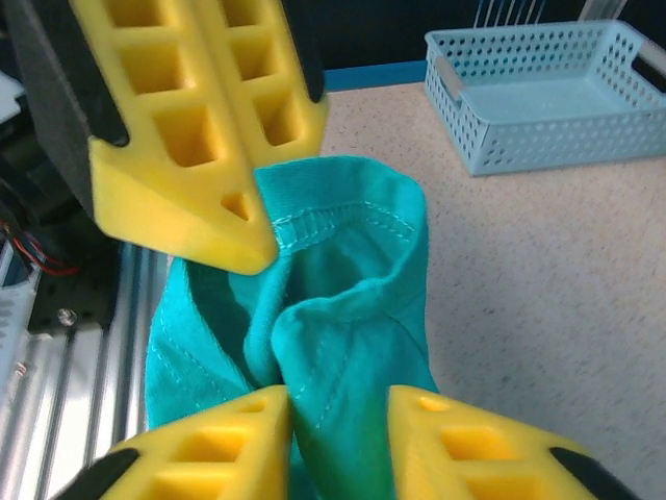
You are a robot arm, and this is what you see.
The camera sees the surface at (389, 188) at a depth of 4 in.
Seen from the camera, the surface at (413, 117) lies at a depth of 22 in.
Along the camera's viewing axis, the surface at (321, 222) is 3 in out.
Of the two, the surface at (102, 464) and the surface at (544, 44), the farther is the surface at (544, 44).
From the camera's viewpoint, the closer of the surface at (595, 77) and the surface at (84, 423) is the surface at (84, 423).
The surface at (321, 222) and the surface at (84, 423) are 13 in apart.
